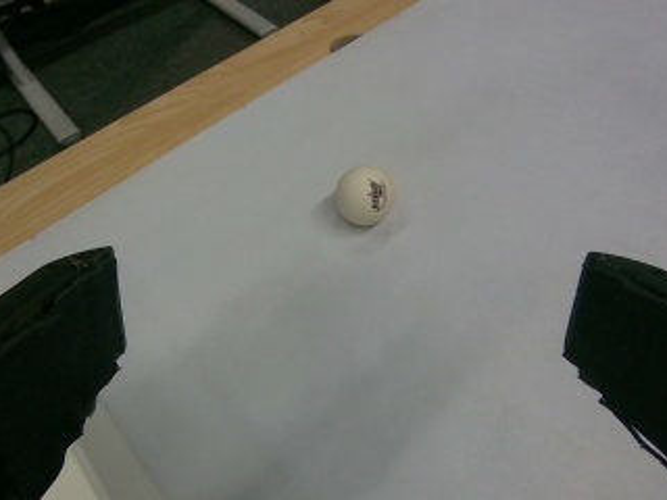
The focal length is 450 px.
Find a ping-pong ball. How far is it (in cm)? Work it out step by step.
Location: (365, 188)
Endpoints: (334, 196), (394, 196)
Size in pixels = 394 - 334 = 60 px
Actual size ≈ 3.9 cm
Distance = focal length · actual size / size in pixels = 450 · 3.9 / 60 = 29.2 cm
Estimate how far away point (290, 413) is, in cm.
24.9
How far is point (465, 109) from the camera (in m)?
0.377
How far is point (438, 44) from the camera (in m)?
0.430
